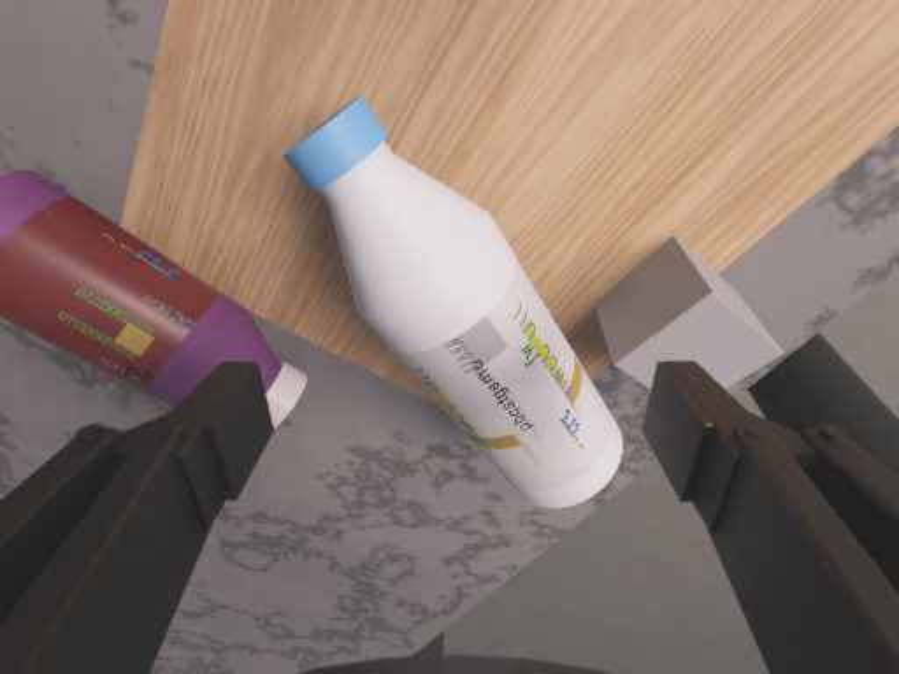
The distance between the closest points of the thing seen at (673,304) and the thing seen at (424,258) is 1.3 cm.
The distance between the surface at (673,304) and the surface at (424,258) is 9.1 cm.
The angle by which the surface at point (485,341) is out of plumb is 65°.
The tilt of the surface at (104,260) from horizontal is 73°.
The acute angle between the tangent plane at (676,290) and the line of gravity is 0°.
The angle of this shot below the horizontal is 52°.
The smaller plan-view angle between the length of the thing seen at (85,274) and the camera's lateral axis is 43°.
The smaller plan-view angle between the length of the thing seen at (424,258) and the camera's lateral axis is 58°.
